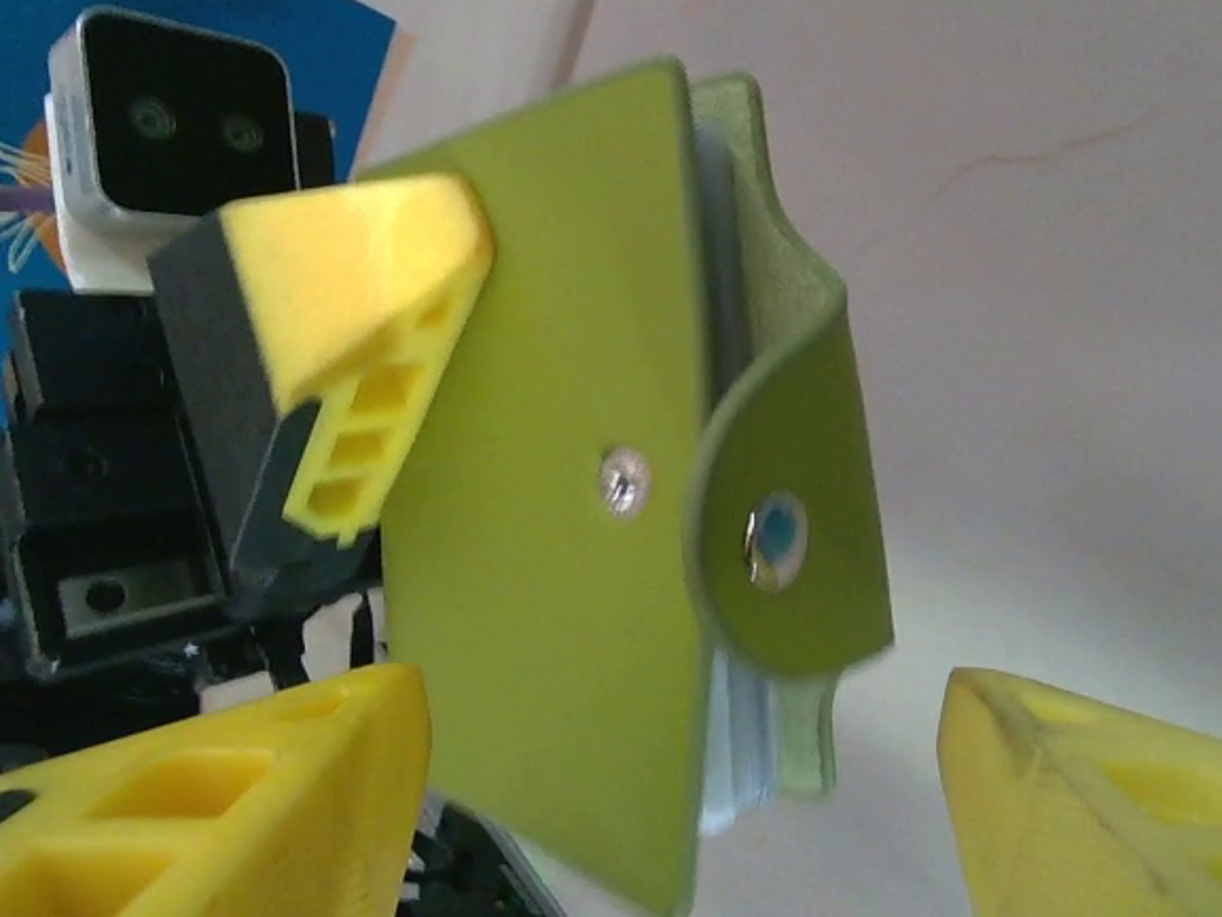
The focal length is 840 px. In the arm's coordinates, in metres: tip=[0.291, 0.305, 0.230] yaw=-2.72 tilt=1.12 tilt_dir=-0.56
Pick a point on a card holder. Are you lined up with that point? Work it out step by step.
Card holder: at (551, 600)
Going straight down, the gripper lands at: (830, 712)
Offset right in the image ≈ -0.027 m
Offset up in the image ≈ 0.015 m
Image right, in the arm's axes = (cos(yaw), sin(yaw)) = (cos(-2.72), sin(-2.72)) = (-0.912, -0.409)
Image up, in the arm's axes = (-sin(yaw), cos(yaw)) = (0.409, -0.912)
Move = offset right * image right + offset up * image up = -0.027 * (-0.912, -0.409) + 0.015 * (0.409, -0.912) = (0.031, -0.003) m
Target = tip + move = (0.291, 0.305) + (0.031, -0.003) = (0.322, 0.302) m
Length of the move = sqrt(0.031^2 + (-0.003)^2) = 0.031 m
Lined up (within 0.02 m)? 0.031 >= 0.02, so no
